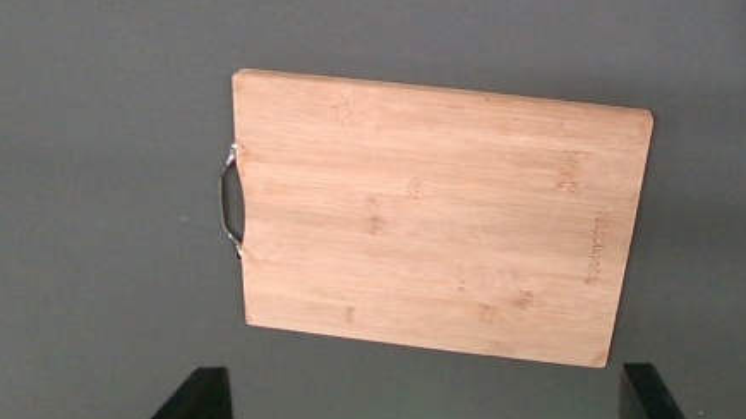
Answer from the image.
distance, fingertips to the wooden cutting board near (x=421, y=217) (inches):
15.4
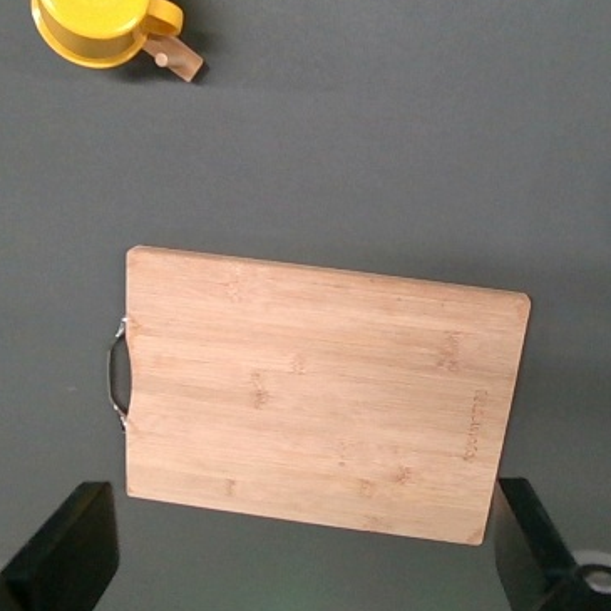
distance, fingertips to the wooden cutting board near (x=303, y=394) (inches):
15.5
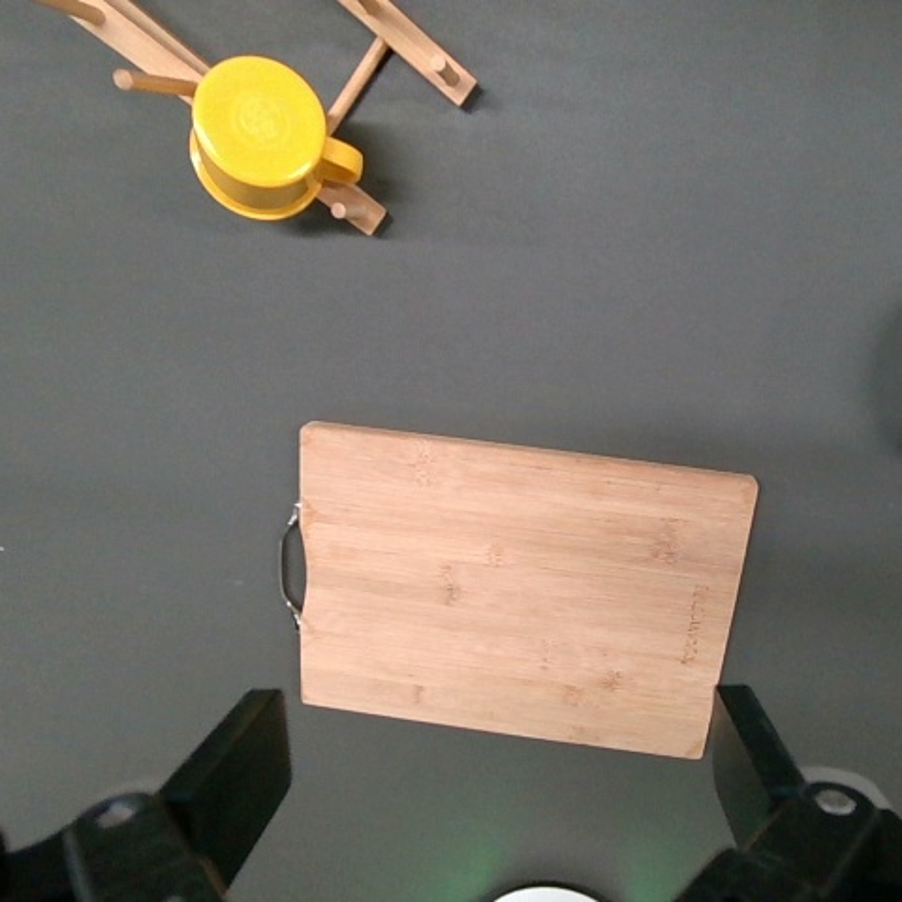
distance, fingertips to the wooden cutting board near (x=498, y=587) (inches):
15.3
